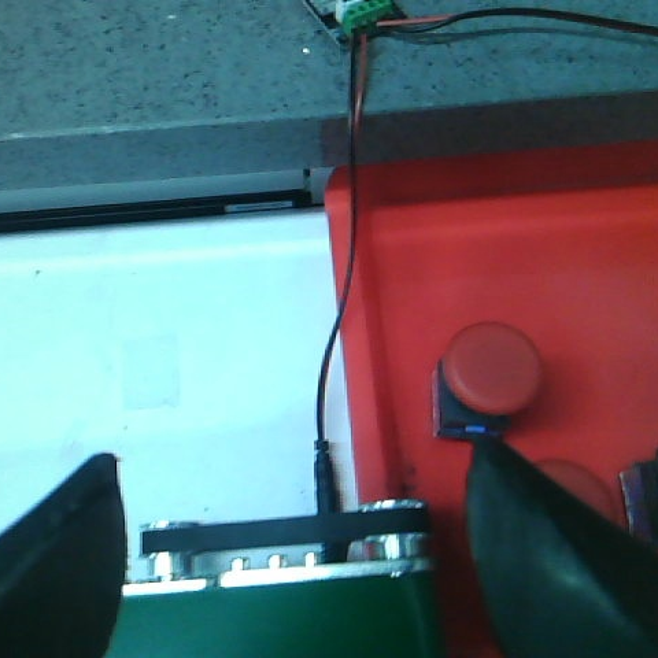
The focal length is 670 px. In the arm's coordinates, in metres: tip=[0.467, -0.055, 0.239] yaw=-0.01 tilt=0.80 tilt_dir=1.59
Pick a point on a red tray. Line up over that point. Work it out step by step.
Red tray: pixel (595, 250)
Going straight down, the gripper lands at: (318, 570)
Offset right in the image ≈ 0.149 m
Offset up in the image ≈ 0.160 m
Image right, in the arm's axes = (cos(yaw), sin(yaw)) = (cos(-0.01), sin(-0.01)) = (1.000, -0.010)
Image up, in the arm's axes = (-sin(yaw), cos(yaw)) = (0.010, 1.000)
Move = offset right × image right + offset up × image up = 0.149 × (1.000, -0.010) + 0.160 × (0.010, 1.000) = (0.151, 0.159) m
New position = tip + move = (0.467, -0.055) + (0.151, 0.159) = (0.618, 0.104) m
Distance to move = √(0.151² + 0.159²) = 0.219 m
Lined up to begin with (within 0.02 m)? 0.219 ≥ 0.02, so no
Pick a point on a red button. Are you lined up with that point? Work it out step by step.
Red button: pixel (491, 363)
Going straight down, the gripper lands at: (318, 570)
Offset right in the image ≈ 0.069 m
Offset up in the image ≈ 0.073 m
Image right, in the arm's axes = (cos(yaw), sin(yaw)) = (cos(-0.01), sin(-0.01)) = (1.000, -0.010)
Image up, in the arm's axes = (-sin(yaw), cos(yaw)) = (0.010, 1.000)
Move = offset right × image right + offset up × image up = 0.069 × (1.000, -0.010) + 0.073 × (0.010, 1.000) = (0.070, 0.072) m
New position = tip + move = (0.467, -0.055) + (0.070, 0.072) = (0.537, 0.017) m
Distance to move = √(0.070² + 0.072²) = 0.100 m
Lined up (within 0.02 m)? 0.100 ≥ 0.02, so no
